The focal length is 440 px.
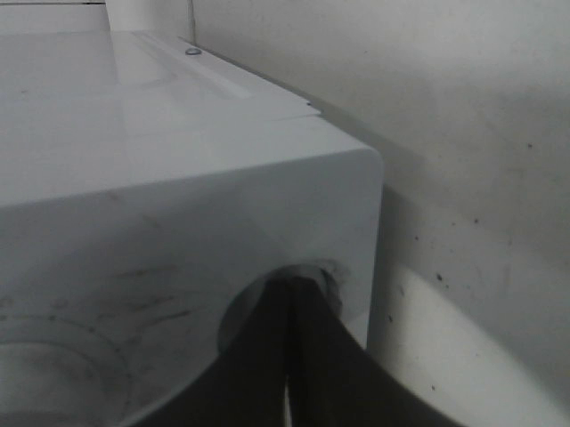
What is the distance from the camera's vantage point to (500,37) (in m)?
0.099

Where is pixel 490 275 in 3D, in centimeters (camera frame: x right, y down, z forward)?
(5.2, 2.0, 11.3)

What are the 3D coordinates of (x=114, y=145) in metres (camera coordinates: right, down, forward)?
(-0.040, -0.012, 0.105)

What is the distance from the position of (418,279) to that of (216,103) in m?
0.085

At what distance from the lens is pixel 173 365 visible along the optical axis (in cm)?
10.8

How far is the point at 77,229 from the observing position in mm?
86

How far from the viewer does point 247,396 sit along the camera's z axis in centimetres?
6.7

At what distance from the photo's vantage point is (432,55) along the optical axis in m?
0.118

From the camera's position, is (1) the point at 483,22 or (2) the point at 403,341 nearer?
(1) the point at 483,22

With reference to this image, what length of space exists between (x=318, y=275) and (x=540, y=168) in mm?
57

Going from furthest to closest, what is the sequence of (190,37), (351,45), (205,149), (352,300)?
(190,37) → (351,45) → (352,300) → (205,149)

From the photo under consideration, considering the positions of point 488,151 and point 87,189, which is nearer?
point 87,189

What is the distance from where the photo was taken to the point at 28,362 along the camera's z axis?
3.38 inches

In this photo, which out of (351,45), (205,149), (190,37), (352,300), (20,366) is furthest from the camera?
(190,37)

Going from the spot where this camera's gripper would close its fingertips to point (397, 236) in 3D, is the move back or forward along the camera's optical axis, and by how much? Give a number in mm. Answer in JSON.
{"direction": "forward", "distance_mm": 24}

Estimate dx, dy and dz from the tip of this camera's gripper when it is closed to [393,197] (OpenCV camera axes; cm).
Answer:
(3.5, -3.1, 2.3)

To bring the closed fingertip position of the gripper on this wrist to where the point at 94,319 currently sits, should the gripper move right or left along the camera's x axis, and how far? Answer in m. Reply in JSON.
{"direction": "left", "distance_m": 0.040}

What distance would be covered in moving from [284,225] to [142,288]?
35 millimetres

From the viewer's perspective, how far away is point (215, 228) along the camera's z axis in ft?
0.324

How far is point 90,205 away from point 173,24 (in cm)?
31.6

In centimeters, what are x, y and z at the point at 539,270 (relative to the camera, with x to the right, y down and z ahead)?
(5.6, 1.6, 10.0)

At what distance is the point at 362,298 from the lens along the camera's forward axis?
129 mm

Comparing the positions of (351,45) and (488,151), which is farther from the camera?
(351,45)

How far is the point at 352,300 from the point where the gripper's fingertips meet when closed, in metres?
0.020

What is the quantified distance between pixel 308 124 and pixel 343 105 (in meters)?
0.039

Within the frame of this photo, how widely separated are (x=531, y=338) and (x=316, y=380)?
62mm

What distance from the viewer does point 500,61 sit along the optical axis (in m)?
0.100
